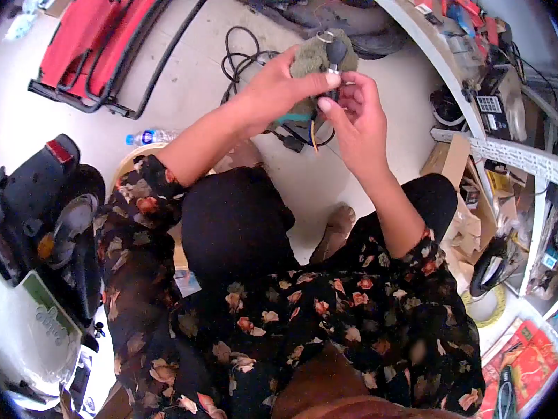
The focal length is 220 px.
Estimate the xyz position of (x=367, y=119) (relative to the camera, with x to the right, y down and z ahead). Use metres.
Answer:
(0.099, -0.099, 0.210)

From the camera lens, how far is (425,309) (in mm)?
199

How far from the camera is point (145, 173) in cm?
21.0

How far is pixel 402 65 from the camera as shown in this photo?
57.9 centimetres

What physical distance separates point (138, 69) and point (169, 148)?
1.853 ft

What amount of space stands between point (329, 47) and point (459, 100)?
529 millimetres

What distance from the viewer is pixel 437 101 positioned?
1.846 ft

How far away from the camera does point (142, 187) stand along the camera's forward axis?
0.696ft

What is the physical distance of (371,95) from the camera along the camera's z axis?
0.20 m

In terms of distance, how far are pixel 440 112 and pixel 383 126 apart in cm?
66.1

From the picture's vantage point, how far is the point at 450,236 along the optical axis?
0.87 metres

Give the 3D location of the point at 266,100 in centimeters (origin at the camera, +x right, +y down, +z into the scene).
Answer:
(-1.3, -11.1, 19.9)

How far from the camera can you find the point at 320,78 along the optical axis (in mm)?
193

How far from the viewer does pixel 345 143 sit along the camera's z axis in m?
0.23

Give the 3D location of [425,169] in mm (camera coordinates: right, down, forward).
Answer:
(568, -149, 684)
